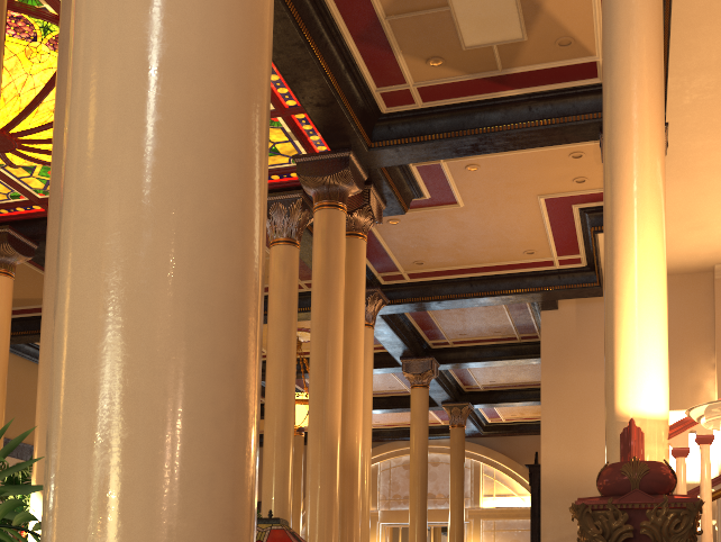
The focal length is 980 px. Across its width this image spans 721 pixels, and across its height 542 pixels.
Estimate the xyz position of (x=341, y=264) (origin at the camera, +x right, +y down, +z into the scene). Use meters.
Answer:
(-0.20, -0.05, 10.76)

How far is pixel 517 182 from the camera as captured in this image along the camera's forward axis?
12.3 m

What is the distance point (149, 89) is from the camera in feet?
5.43

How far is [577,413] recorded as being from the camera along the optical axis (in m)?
15.3

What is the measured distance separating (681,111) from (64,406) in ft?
34.1

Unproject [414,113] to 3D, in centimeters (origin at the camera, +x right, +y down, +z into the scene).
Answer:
(53, -157, 1074)

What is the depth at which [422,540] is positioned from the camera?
57.9ft

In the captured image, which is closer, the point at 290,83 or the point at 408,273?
the point at 290,83

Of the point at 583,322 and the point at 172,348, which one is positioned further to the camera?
the point at 583,322

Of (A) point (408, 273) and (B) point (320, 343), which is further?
(A) point (408, 273)

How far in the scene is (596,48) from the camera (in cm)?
971

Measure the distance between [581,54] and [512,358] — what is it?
9785 mm

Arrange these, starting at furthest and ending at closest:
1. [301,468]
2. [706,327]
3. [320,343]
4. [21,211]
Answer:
[301,468], [706,327], [21,211], [320,343]

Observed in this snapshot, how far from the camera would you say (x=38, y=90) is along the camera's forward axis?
31.4 feet

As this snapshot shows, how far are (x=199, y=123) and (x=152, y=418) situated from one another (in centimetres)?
49

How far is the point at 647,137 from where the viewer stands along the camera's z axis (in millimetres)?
5939

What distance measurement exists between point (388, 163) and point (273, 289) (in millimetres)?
1940

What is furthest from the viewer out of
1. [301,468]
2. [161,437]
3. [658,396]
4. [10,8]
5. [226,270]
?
[301,468]

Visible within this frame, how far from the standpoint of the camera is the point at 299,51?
920cm

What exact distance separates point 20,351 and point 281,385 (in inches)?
370

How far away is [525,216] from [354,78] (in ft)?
13.3

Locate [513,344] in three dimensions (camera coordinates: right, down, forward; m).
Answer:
(2.93, 1.39, 18.78)

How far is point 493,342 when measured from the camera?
18.8m
